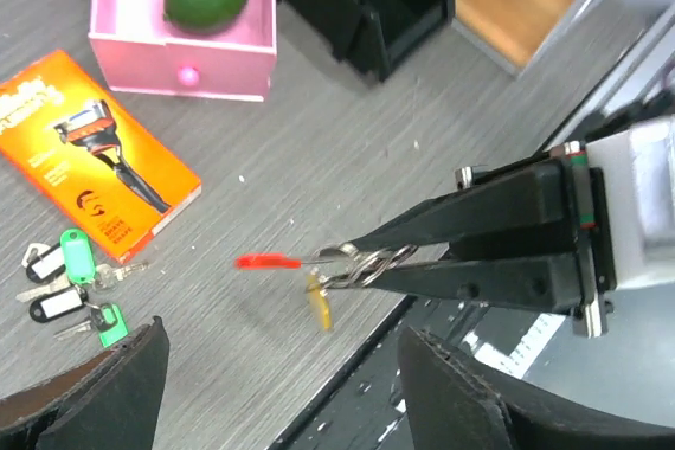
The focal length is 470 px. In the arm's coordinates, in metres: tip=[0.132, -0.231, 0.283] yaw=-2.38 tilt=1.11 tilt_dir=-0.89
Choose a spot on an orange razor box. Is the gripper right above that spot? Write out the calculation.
Orange razor box: at (83, 149)
Where the gripper would land: (238, 369)
Error right in the image ~ -0.138 m
Error up in the image ~ 0.181 m
Image right, in the arm's axes = (cos(yaw), sin(yaw)) = (cos(-2.38), sin(-2.38)) = (-0.724, -0.690)
Image up, in the arm's axes = (-sin(yaw), cos(yaw)) = (0.690, -0.724)
Move = error right * image right + error up * image up = -0.138 * (-0.724, -0.690) + 0.181 * (0.690, -0.724) = (0.225, -0.036) m
Goal = tip + move = (0.132, -0.231) + (0.225, -0.036) = (0.357, -0.267) m
Distance to move = sqrt(0.225**2 + (-0.036)**2) = 0.228 m
Lined up (within 0.02 m)? 0.228 >= 0.02, so no
